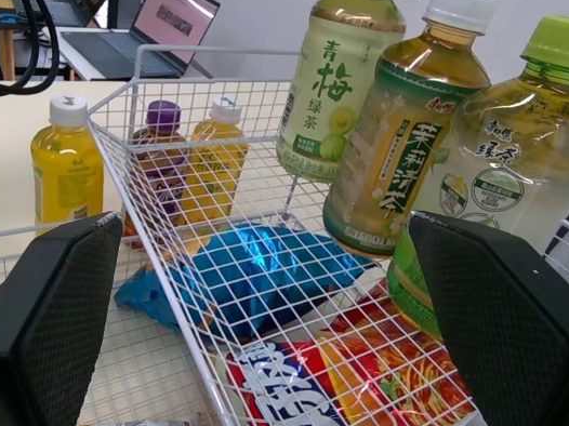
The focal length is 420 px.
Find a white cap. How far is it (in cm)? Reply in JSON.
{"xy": [455, 8], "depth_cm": 19.3}
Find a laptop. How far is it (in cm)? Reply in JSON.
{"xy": [176, 15], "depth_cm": 117.5}
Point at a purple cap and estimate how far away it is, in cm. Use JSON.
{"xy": [162, 112], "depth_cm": 32.5}
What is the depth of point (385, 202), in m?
0.23
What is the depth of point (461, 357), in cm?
8.2
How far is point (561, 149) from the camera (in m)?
0.16
